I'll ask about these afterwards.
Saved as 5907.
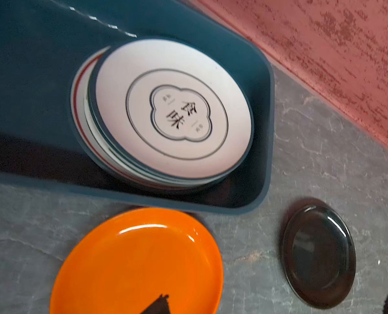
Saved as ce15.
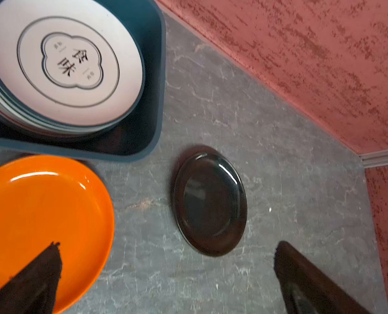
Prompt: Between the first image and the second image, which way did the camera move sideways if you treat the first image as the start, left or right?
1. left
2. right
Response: 2. right

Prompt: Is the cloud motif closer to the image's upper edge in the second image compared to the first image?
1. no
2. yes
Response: 2. yes

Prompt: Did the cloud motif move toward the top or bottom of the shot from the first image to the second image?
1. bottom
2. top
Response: 2. top

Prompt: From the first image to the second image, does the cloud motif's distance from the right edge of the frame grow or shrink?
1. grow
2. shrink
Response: 1. grow

